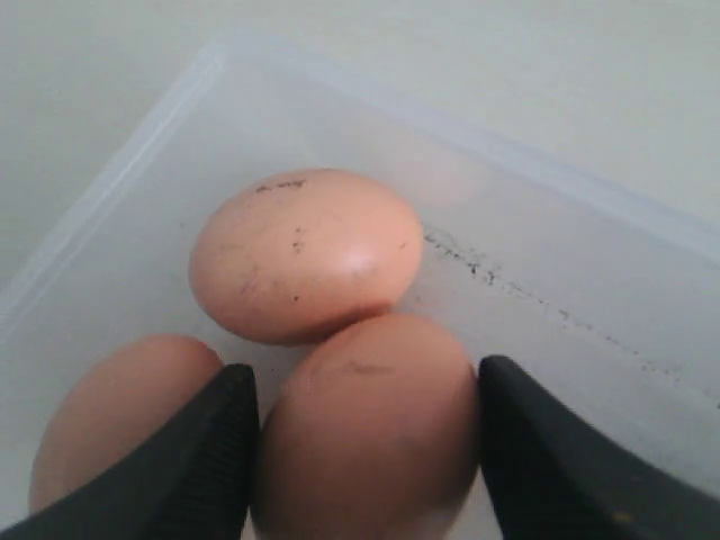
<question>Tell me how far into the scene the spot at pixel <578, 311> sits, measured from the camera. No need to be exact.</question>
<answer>Maybe 14 centimeters.</answer>
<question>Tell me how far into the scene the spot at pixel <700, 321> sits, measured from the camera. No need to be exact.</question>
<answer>Maybe 13 centimeters.</answer>
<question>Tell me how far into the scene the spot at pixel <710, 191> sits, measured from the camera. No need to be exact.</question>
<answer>Maybe 14 centimeters.</answer>
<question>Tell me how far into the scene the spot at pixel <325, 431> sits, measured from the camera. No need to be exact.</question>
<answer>Maybe 10 centimeters.</answer>
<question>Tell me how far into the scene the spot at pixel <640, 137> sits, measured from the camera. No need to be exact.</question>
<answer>Maybe 15 centimeters.</answer>
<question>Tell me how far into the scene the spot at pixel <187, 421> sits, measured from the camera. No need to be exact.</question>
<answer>Maybe 9 centimeters.</answer>
